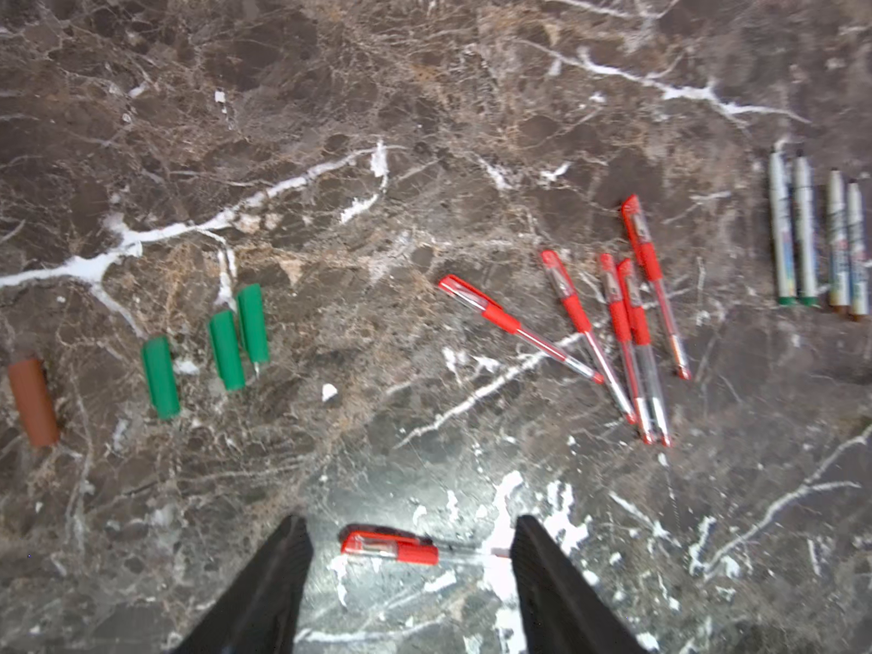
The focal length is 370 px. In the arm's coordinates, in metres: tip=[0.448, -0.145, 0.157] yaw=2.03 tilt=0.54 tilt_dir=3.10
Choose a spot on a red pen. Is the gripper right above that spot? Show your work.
Red pen: at (633, 214)
Spot straight below the gripper: (339, 412)
Error right in the picture ~ 0.227 m
Error up in the picture ~ 0.131 m
Picture right, in the arm's axes = (cos(yaw), sin(yaw)) = (cos(2.03), sin(2.03)) = (-0.443, 0.896)
Picture up, in the arm's axes = (-sin(yaw), cos(yaw)) = (-0.896, -0.443)
Move = error right * picture right + error up * picture up = 0.227 * (-0.443, 0.896) + 0.131 * (-0.896, -0.443) = (-0.218, 0.145) m
New position = tip + move = (0.448, -0.145) + (-0.218, 0.145) = (0.230, 0.000) m
Distance to move = sqrt((-0.218)**2 + 0.145**2) = 0.262 m
Lined up (within 0.02 m)? 0.262 >= 0.02, so no
